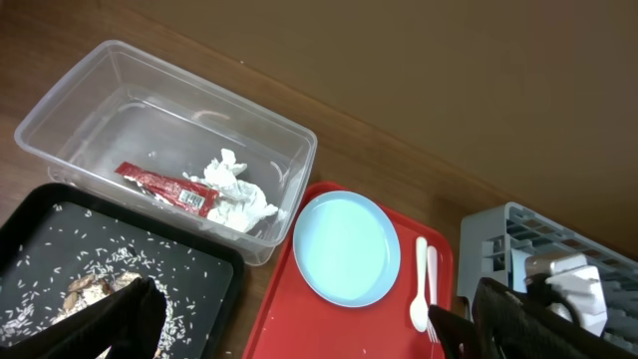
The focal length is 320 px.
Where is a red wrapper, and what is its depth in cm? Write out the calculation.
Location: (186, 194)
Edges: (121, 165), (212, 205)
Span in the image = sqrt((212 - 121)**2 + (205 - 165)**2) = 99 px
True span ~ 13.5 cm
Depth = focal length * true span / span in the image = 320 * 13.5 / 99 = 43.6 cm
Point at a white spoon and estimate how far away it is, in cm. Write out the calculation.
Location: (420, 304)
Edges: (419, 237), (419, 331)
Span in the image = 331 - 237 = 94 px
True span ~ 15.3 cm
Depth = focal length * true span / span in the image = 320 * 15.3 / 94 = 52.1 cm
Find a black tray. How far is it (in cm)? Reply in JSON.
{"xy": [61, 213], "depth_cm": 41.2}
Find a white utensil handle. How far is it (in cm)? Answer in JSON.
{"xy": [433, 255], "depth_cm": 57.4}
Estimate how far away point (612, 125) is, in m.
0.529
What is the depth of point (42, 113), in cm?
37.2
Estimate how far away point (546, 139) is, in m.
0.586
